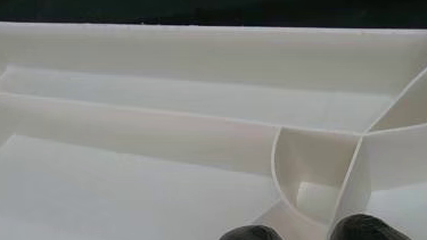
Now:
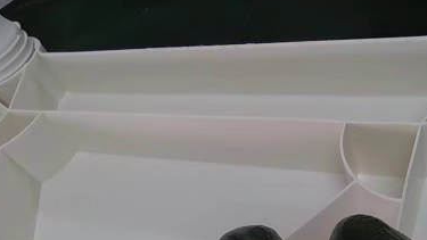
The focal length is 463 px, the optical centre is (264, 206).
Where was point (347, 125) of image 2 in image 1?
[283, 130]
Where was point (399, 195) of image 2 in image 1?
[338, 210]
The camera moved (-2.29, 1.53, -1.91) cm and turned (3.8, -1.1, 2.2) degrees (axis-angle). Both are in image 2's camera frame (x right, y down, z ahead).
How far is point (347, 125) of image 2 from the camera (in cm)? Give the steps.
In image 1: (283, 130)
Lens distortion: small
Corrected for the turn = (283, 130) rotated by (-3.8, 1.1, -2.2) degrees = (289, 160)
Disparity in x = 289 − 347 = -58 px
Pixels from centre = 289 − 264 = 25 px
Depth = (focal length × move right − pixels from centre × move ahead) / disparity = (463 × (-2.29) − 25 × (-1.91)) / (-58) = (-1060.27 − (-47.75)) / (-58) = -1012.52 / (-58) = 17.5 cm
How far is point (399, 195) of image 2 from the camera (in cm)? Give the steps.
In image 1: (338, 210)
Lens distortion: small
Corrected for the turn = (338, 210) rotated by (-3.8, 1.1, -2.2) degrees = (348, 238)
Disparity in x = 348 − 399 = -51 px
Pixels from centre = 348 − 264 = 84 px
Depth = (focal length × move right − pixels from centre × move ahead) / disparity = (463 × (-2.29) − 84 × (-1.91)) / (-51) = (-1060.27 − (-160.44)) / (-51) = -899.83 / (-51) = 17.6 cm
